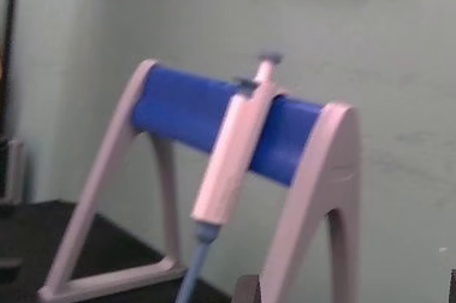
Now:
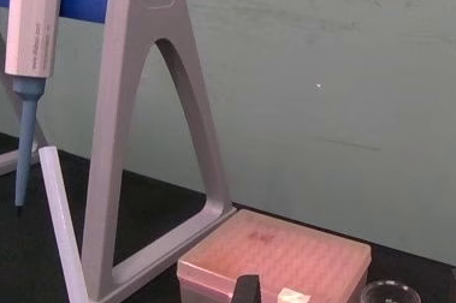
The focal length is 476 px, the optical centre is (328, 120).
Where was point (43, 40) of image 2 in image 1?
[231, 191]
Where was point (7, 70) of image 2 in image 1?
[196, 213]
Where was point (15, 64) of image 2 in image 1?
[204, 209]
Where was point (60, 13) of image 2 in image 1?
[249, 168]
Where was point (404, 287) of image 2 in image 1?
out of view
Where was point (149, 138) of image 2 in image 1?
[261, 264]
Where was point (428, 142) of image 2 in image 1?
out of view
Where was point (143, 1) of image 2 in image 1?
[329, 175]
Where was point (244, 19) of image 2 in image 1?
[378, 170]
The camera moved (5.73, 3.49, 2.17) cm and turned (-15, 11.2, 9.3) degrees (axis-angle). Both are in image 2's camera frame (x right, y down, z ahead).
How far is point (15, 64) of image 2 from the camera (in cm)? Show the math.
In image 1: (204, 209)
Lens distortion: small
Without the rotation = (204, 209) rotated by (15, -11.2, -9.3) degrees = (109, 113)
Shift in x = 109 - 15 = 94 px
Pixels from centre = 109 - 328 = -219 px
Depth = (focal length · move right - pixels from centre · move ahead) / shift = (476 · 5.73 - (-219) · 2.17) / 94 = (2727.48 - (-475.23)) / 94 = 3202.71 / 94 = 34.1 cm
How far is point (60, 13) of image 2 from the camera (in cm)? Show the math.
In image 1: (249, 168)
Lens distortion: small
Without the rotation = (249, 168) rotated by (15, -11.2, -9.3) degrees = (147, 63)
Shift in x = 147 - 60 = 87 px
Pixels from centre = 147 - 328 = -181 px
Depth = (focal length · move right - pixels from centre · move ahead) / shift = (476 · 5.73 - (-181) · 2.17) / 87 = (2727.48 - (-392.77)) / 87 = 3120.25 / 87 = 35.9 cm
